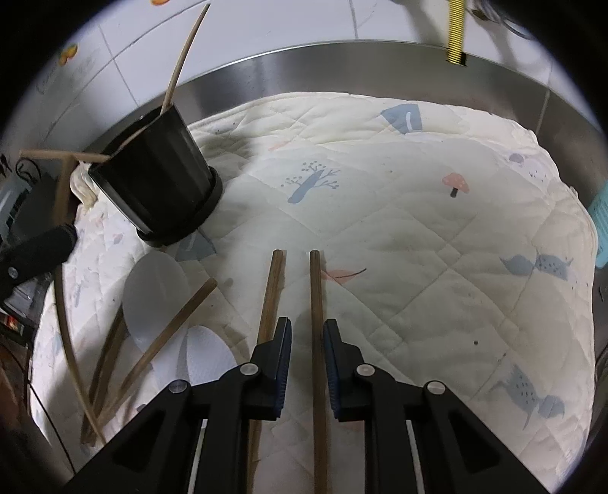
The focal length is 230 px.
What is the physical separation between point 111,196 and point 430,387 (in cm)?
25.2

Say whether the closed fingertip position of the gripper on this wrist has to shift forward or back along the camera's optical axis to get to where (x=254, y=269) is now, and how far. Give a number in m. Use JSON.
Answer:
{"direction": "forward", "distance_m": 0.041}

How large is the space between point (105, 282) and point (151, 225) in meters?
0.111

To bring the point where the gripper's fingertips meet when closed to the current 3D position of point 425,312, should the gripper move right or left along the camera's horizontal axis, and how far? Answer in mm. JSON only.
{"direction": "right", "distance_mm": 73}

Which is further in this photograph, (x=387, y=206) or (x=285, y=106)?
(x=285, y=106)

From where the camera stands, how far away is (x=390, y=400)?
6.1 cm

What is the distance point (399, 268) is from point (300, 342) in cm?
8.0

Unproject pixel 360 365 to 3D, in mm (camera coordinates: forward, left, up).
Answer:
(80, -21, -39)

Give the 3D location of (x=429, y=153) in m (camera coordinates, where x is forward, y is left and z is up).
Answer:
(0.195, -0.127, 0.111)

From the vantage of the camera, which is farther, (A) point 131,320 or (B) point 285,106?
(B) point 285,106

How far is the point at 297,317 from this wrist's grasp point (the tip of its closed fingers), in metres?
0.017

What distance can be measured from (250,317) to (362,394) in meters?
0.099

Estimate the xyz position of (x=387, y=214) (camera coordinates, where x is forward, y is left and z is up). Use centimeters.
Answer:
(17.1, -6.3, 3.7)

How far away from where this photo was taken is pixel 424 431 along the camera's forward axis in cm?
5.5

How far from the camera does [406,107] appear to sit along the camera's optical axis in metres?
0.200

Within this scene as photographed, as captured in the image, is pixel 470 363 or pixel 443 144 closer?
pixel 470 363

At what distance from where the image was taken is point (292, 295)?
6.04 inches

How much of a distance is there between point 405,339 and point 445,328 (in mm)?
28

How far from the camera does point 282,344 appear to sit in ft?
0.320

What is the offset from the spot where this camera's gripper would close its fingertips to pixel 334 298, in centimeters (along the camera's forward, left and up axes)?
(1.7, -1.7, 1.3)

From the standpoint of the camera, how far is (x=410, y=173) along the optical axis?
188mm

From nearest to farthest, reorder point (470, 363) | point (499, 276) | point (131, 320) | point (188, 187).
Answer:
point (470, 363) < point (499, 276) < point (131, 320) < point (188, 187)

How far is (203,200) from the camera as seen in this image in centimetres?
20.7

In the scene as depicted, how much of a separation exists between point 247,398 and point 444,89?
347 mm

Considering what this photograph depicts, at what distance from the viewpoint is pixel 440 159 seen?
0.189m

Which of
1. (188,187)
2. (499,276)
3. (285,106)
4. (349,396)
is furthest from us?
(285,106)

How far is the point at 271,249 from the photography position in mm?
176
